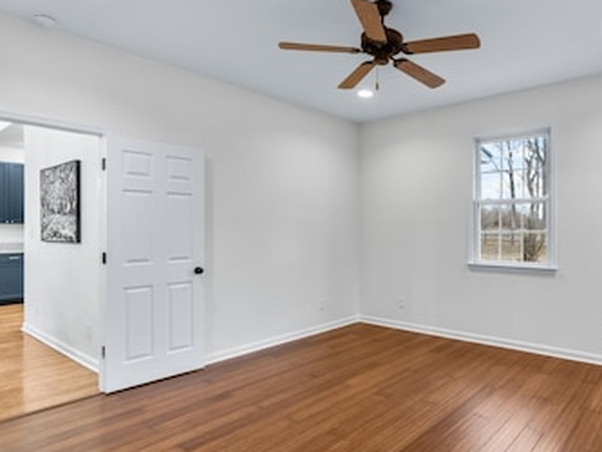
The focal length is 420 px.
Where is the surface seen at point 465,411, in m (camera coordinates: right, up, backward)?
(1.16, -1.29, -2.72)

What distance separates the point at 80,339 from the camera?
15.2 ft

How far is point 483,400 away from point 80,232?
3911mm

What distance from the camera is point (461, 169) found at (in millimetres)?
4494

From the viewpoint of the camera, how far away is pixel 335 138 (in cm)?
541

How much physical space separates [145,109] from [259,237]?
5.13 feet

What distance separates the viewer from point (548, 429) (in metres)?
2.36

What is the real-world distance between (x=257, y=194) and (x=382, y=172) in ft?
5.46

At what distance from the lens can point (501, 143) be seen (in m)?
4.26

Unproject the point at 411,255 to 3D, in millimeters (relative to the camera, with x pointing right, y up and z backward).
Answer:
(1404, -371, -5010)

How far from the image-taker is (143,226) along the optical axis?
12.8 feet

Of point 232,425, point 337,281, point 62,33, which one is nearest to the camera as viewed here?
point 232,425

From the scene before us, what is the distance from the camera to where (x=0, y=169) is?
8.19m

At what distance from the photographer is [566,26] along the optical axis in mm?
2674

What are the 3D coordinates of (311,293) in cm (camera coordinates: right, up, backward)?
(21, -82, -514)

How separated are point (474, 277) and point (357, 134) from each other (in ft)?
8.12

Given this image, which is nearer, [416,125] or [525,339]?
[525,339]

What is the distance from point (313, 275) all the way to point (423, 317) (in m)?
1.41

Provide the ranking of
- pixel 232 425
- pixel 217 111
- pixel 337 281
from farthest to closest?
pixel 337 281
pixel 217 111
pixel 232 425

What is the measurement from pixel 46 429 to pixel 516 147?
4.53 meters

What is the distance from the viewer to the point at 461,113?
4495mm

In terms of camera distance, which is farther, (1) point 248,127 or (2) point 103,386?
(1) point 248,127

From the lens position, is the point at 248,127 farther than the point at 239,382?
Yes
